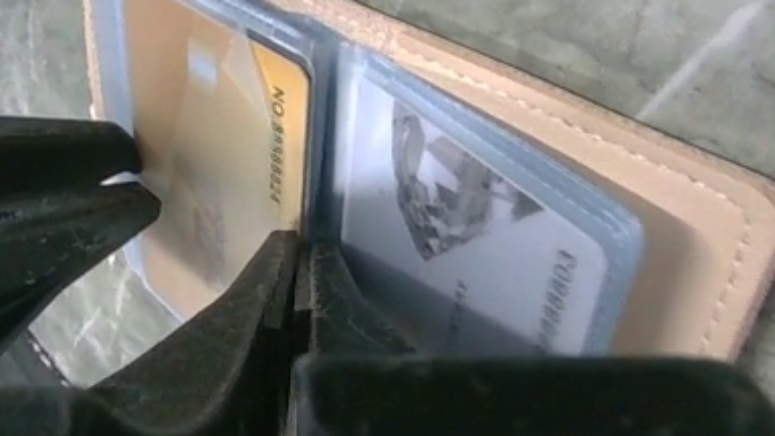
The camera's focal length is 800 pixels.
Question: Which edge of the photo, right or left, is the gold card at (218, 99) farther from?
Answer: right

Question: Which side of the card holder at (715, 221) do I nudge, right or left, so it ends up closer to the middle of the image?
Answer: right

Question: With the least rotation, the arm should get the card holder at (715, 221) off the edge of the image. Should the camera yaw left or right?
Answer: left

